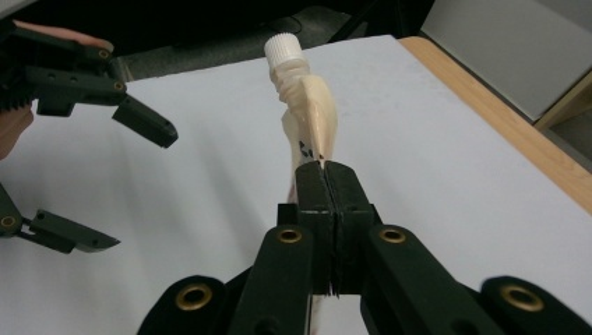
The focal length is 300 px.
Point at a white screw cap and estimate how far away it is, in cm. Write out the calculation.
Pixel: (282, 48)
Endpoints: (266, 53), (299, 45)
Span in the image = sqrt((299 - 266)^2 + (53 - 45)^2) = 34 px
Actual span: about 1.4 cm
Depth = focal length * actual span / span in the image = 300 * 1.4 / 34 = 12.4 cm
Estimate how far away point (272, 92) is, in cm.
35.8
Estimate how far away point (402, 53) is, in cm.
44.0
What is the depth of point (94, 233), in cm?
15.9
